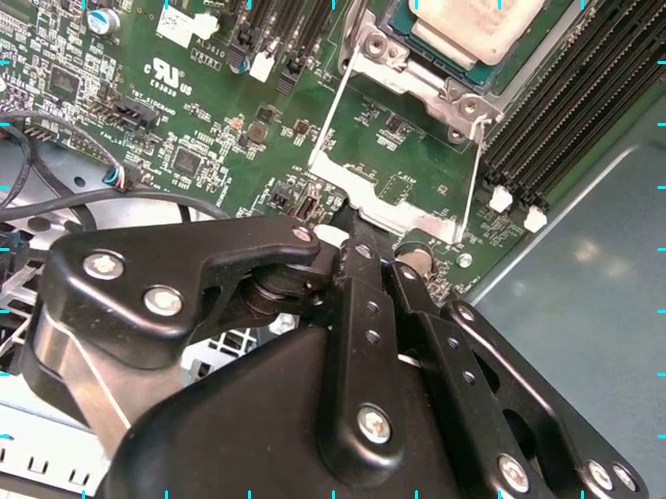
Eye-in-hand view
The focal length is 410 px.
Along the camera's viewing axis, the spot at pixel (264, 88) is 174 mm out.
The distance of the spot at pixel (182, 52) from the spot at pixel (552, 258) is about 185 mm.
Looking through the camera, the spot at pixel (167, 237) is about 84 mm away.
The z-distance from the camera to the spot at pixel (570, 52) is 161 mm.
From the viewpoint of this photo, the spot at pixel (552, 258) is 190 mm away.
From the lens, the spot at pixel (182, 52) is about 167 mm away.
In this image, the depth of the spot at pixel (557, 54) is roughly 162 mm.
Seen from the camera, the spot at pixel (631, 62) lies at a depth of 162 mm.
